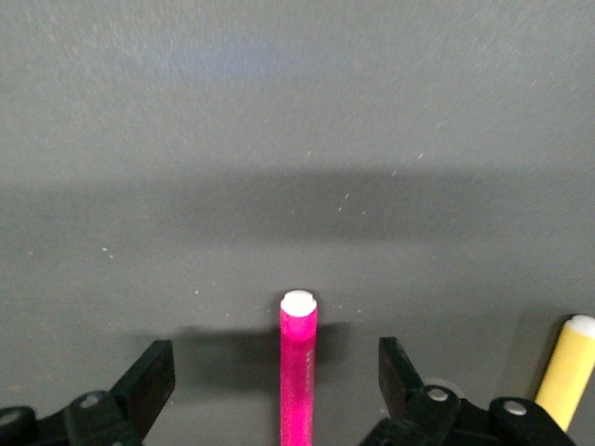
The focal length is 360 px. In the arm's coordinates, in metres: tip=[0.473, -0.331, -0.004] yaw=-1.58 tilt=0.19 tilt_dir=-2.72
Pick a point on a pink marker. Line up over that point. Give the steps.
Pink marker: at (297, 372)
Going straight down, the gripper lands at: (277, 363)
Offset right in the picture ≈ 0.009 m
Offset up in the picture ≈ 0.001 m
Picture right, in the arm's axes = (cos(yaw), sin(yaw)) = (cos(-1.58), sin(-1.58)) = (-0.009, -1.000)
Picture up, in the arm's axes = (-sin(yaw), cos(yaw)) = (1.000, -0.009)
Move = offset right × picture right + offset up × picture up = 0.009 × (-0.009, -1.000) + 0.001 × (1.000, -0.009) = (0.001, -0.009) m
New position = tip + move = (0.473, -0.331) + (0.001, -0.009) = (0.474, -0.340) m
Distance to move = √(0.001² + (-0.009)²) = 0.009 m
Lined up already (within 0.02 m)? 0.009 < 0.02, so yes
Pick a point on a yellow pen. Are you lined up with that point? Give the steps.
Yellow pen: at (569, 370)
Going straight down, the gripper lands at: (277, 363)
Offset right in the picture ≈ 0.136 m
Offset up in the picture ≈ -0.008 m
Picture right, in the arm's axes = (cos(yaw), sin(yaw)) = (cos(-1.58), sin(-1.58)) = (-0.009, -1.000)
Picture up, in the arm's axes = (-sin(yaw), cos(yaw)) = (1.000, -0.009)
Move = offset right × picture right + offset up × picture up = 0.136 × (-0.009, -1.000) + (-0.008) × (1.000, -0.009) = (-0.009, -0.136) m
New position = tip + move = (0.473, -0.331) + (-0.009, -0.136) = (0.464, -0.467) m
Distance to move = √((-0.009)² + (-0.136)²) = 0.136 m
Lined up (within 0.02 m)? 0.136 ≥ 0.02, so no
